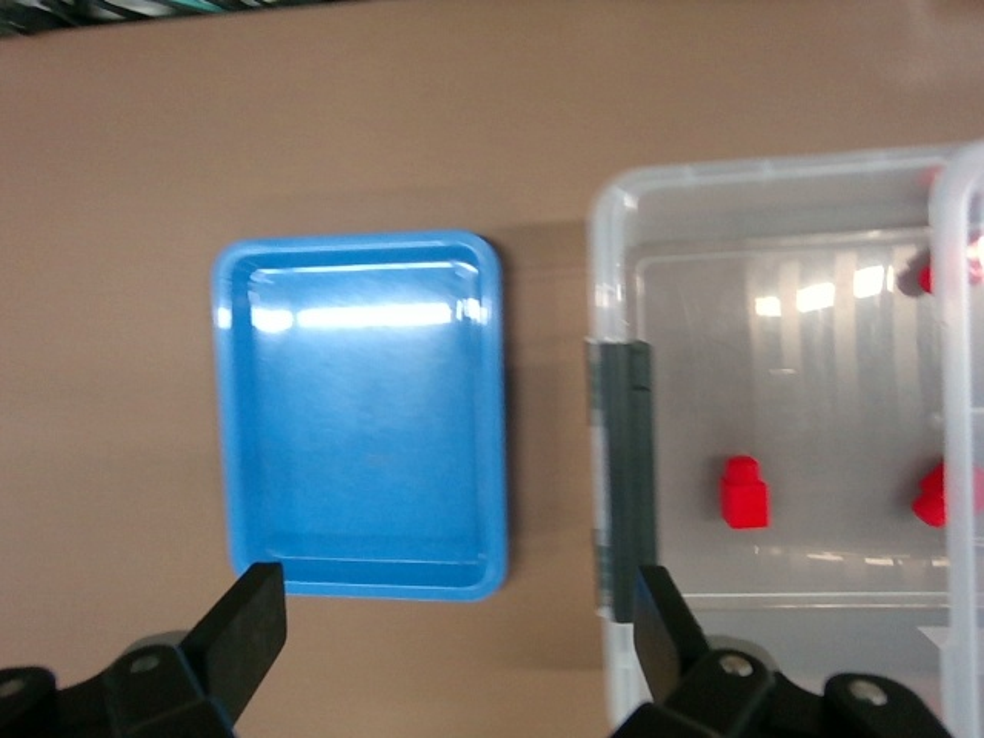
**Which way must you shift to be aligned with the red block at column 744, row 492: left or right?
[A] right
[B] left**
A

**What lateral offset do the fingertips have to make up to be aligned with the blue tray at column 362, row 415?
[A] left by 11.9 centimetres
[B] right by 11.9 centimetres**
A

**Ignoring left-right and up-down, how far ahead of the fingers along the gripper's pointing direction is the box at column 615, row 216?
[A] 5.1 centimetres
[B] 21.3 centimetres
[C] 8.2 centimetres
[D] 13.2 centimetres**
B

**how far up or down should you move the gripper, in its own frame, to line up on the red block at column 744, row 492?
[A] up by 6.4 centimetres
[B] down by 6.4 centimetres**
B

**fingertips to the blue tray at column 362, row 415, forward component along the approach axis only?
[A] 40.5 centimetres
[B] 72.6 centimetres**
A

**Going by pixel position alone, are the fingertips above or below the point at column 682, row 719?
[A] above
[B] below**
A

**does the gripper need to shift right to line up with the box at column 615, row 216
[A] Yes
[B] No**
A

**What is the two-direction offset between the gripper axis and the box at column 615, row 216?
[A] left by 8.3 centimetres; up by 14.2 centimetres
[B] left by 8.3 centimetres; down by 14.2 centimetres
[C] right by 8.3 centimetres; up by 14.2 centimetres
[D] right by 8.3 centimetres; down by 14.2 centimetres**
C

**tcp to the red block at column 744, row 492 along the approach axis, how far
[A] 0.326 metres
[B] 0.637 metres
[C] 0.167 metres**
A

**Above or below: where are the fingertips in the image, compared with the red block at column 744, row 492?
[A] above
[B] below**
B

